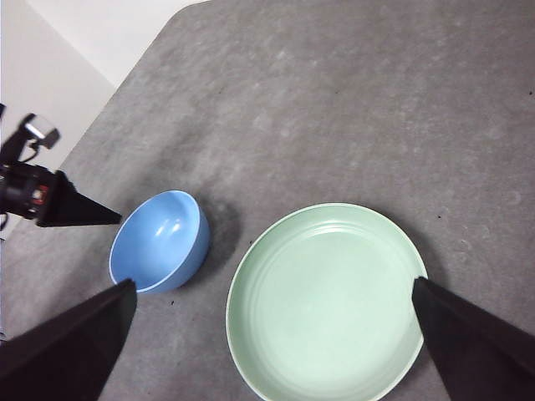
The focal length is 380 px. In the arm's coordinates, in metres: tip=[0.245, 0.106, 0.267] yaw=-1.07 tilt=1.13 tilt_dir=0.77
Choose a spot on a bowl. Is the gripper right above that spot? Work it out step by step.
Bowl: at (159, 241)
Spot straight below the gripper: below the picture
Gap right in the picture ≈ -0.293 m
Gap up in the picture ≈ 0.223 m
Picture right, in the arm's axes = (cos(yaw), sin(yaw)) = (cos(-1.07), sin(-1.07)) = (0.480, -0.877)
Picture up, in the arm's axes = (-sin(yaw), cos(yaw)) = (0.877, 0.480)
Move = gap right * picture right + gap up * picture up = -0.293 * (0.480, -0.877) + 0.223 * (0.877, 0.480) = (0.055, 0.364) m
Goal = tip + move = (0.245, 0.106) + (0.055, 0.364) = (0.300, 0.470) m
Distance to move = sqrt(0.055^2 + 0.364^2) = 0.368 m
Lined up (within 0.02 m)? 0.368 >= 0.02, so no
